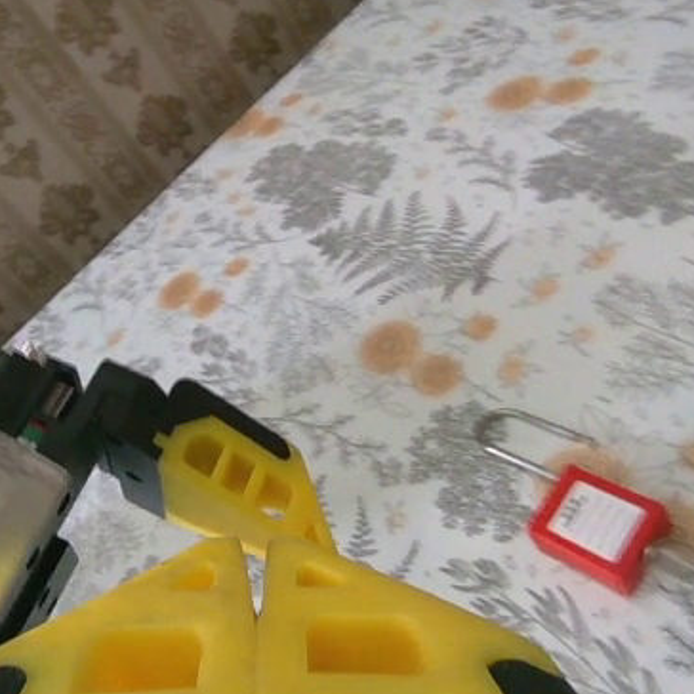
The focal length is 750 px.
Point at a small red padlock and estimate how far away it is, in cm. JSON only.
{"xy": [597, 525], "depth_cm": 31.5}
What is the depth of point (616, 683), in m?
0.294
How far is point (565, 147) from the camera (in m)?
0.500
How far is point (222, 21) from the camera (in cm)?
80.7
